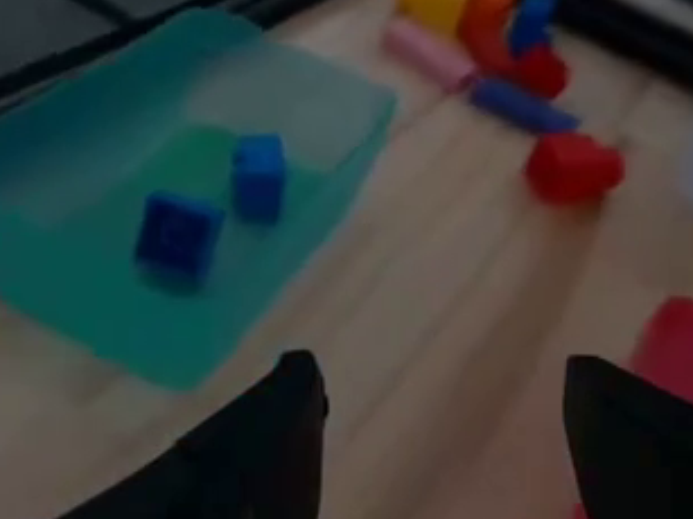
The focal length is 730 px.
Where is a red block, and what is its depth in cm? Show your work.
Pixel: (574, 168)
Edges: (524, 169), (624, 169)
Size in the image = 624 − 524 = 100 px
Actual size ≈ 6.2 cm
Depth = focal length × actual size / size in the image = 730 × 6.2 / 100 = 45.3 cm
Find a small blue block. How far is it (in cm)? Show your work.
Pixel: (258, 159)
Edges: (259, 136), (259, 222)
Size in the image = 222 − 136 = 86 px
Actual size ≈ 4.4 cm
Depth = focal length × actual size / size in the image = 730 × 4.4 / 86 = 37.3 cm
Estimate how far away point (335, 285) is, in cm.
36.6
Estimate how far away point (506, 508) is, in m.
0.302
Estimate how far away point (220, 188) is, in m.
0.393
